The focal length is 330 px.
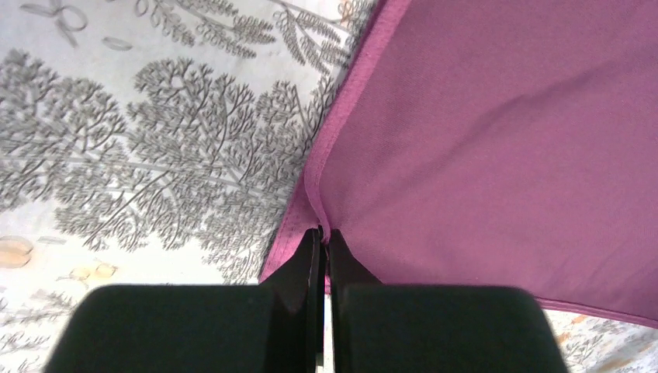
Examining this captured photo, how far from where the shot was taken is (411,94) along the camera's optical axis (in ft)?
0.41

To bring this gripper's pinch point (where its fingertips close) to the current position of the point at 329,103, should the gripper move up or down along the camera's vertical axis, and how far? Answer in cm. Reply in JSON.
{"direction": "up", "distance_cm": 5.0}

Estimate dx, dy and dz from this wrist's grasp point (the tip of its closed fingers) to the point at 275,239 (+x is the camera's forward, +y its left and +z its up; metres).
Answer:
(0.004, 0.023, -0.004)

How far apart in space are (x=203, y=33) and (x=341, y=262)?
0.259ft

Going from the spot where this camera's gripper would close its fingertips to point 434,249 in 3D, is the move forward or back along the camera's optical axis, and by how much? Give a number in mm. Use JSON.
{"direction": "forward", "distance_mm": 35}

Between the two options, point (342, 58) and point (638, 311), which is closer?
point (342, 58)

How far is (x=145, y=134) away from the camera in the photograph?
0.360ft

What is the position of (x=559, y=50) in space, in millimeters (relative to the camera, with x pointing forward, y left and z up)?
(131, -91, 56)

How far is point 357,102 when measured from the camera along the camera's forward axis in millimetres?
123

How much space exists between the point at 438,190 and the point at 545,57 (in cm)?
6.9

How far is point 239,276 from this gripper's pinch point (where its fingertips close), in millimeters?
49

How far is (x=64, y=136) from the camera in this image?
10.3cm

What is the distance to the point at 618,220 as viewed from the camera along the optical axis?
8.43 inches

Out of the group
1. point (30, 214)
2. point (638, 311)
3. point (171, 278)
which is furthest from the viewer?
point (638, 311)

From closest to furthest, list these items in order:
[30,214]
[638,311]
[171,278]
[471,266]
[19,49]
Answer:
[19,49]
[30,214]
[171,278]
[471,266]
[638,311]

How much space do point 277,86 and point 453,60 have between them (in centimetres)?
6.6

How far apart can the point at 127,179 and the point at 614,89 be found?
208mm

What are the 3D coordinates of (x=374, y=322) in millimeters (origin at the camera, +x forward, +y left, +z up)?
(32, -4, -13)

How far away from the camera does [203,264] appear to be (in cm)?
15.0

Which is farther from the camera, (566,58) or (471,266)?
(471,266)

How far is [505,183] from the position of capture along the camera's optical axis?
0.17 meters

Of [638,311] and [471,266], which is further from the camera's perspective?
[638,311]

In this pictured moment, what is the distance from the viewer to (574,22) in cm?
12.6

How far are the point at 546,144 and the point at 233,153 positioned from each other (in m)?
0.14

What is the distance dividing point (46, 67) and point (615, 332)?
54.3 cm

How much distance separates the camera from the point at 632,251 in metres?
0.24

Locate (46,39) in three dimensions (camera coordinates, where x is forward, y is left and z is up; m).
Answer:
(0.088, 0.076, 0.040)
